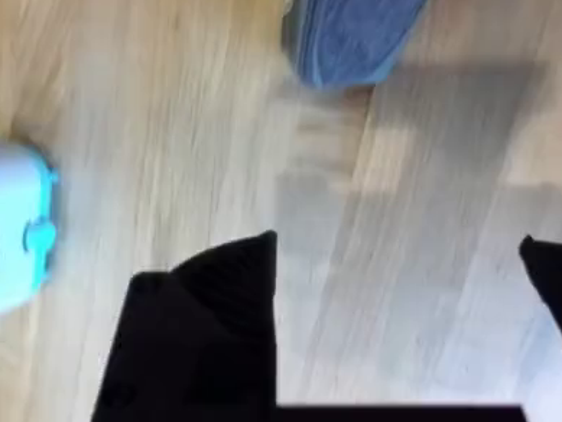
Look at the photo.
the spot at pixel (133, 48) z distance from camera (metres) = 0.39
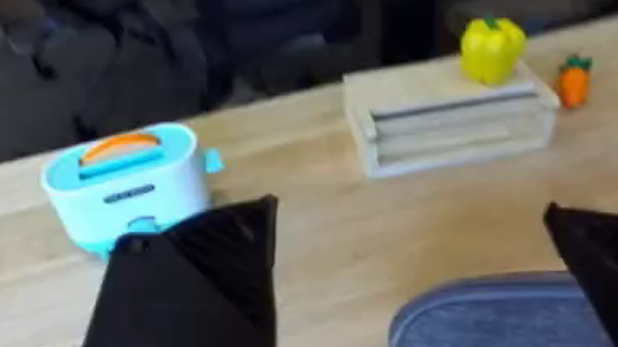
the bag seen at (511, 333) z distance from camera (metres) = 0.39
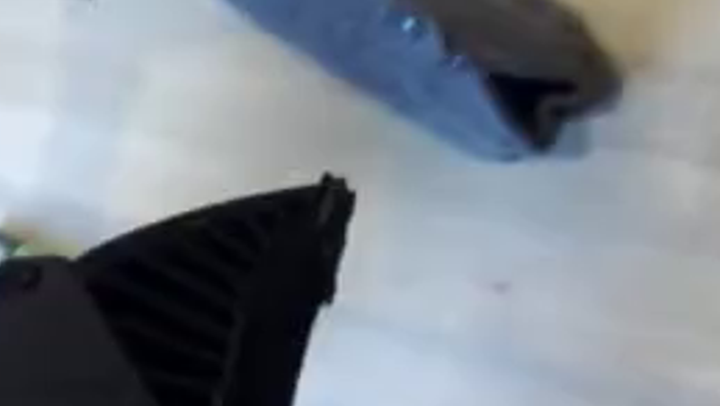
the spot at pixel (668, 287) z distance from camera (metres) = 0.43
